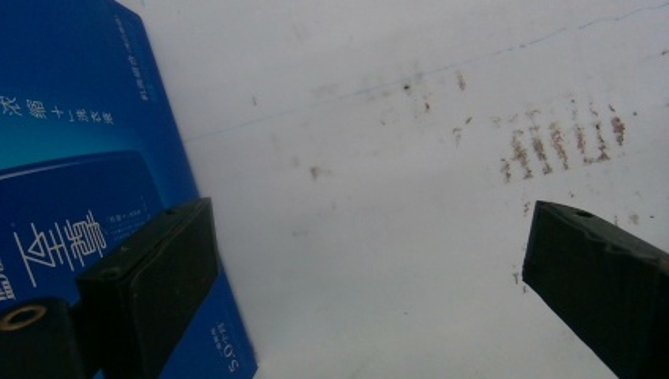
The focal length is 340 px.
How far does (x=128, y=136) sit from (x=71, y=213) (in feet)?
0.185

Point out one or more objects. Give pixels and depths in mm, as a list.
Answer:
- printed box wall (70, 158): 133 mm

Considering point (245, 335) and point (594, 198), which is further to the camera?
point (245, 335)

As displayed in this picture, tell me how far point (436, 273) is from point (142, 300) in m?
0.190

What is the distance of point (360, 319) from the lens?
230mm

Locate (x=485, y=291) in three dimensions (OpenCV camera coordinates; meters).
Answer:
(0.097, 0.065, 0.219)

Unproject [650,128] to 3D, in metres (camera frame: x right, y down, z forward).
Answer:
(0.183, -0.036, 0.197)

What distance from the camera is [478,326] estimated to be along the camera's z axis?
0.223m

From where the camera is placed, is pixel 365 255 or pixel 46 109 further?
pixel 365 255

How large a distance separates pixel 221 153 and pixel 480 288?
0.618ft

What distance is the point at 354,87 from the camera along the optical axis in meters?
0.209

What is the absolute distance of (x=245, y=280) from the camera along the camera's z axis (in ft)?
0.766

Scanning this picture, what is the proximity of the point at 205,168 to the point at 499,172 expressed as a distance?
0.186 m

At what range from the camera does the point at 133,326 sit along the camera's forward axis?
0.199 ft

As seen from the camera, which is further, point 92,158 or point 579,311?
point 92,158

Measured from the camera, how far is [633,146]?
0.653 ft

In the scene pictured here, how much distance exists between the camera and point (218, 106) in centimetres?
21.9

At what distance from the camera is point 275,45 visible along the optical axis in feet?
0.689
